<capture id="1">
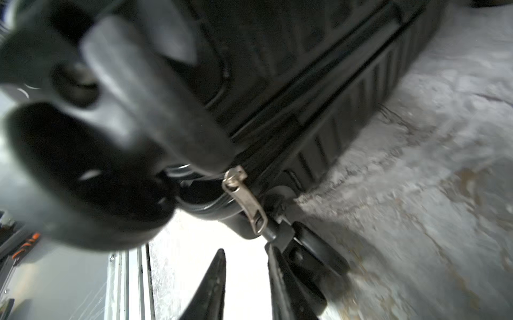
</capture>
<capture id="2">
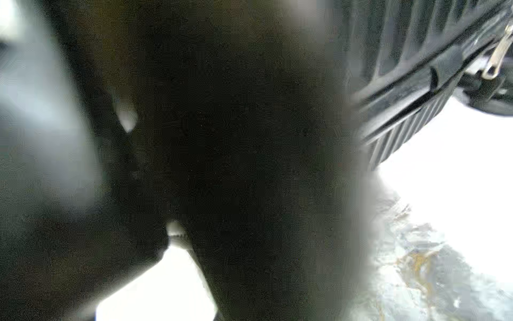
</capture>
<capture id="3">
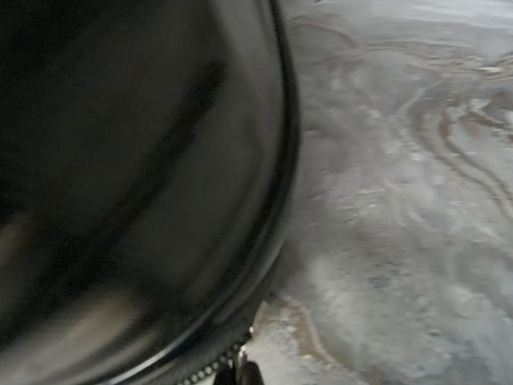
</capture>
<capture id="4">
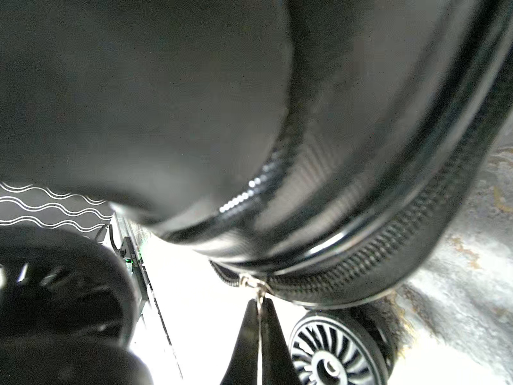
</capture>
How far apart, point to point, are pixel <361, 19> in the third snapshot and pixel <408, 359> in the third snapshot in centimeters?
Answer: 19.2
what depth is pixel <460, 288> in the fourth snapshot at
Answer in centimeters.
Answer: 11.3
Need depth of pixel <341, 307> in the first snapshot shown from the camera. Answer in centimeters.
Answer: 14.7
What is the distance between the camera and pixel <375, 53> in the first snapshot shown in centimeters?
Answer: 11.7
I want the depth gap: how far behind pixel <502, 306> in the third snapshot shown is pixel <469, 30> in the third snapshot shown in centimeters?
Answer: 5.4
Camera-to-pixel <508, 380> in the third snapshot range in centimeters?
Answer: 14.4
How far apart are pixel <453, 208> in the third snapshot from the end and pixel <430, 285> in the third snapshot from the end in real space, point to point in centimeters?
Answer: 7.5
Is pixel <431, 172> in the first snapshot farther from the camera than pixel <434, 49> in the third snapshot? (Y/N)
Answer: N
